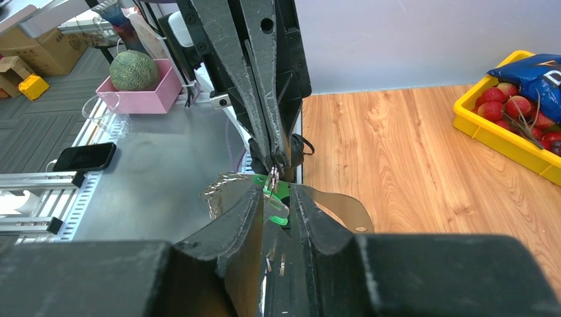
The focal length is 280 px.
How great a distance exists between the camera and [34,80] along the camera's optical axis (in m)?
2.253

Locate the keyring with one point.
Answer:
[272,176]

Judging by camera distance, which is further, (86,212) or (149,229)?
(86,212)

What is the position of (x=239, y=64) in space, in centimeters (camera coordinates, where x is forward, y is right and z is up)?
(16.0, -2.2, 5.2)

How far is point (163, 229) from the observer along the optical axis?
1.824ft

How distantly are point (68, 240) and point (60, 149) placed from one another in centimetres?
170.0

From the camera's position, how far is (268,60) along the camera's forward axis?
15.8 cm

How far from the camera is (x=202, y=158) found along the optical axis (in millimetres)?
645

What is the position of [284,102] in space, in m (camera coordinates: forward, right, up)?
(0.204, 0.005, 0.039)

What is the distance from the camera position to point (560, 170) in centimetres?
47.4

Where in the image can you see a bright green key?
[275, 204]

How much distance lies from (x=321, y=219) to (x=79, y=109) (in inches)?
100.46

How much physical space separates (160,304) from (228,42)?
0.153 metres

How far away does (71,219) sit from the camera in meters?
0.598

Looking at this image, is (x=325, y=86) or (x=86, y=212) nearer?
(x=86, y=212)

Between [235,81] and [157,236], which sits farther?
[157,236]

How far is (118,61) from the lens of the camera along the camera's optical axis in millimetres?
700

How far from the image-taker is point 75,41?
2499mm

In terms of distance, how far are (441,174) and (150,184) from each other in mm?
603
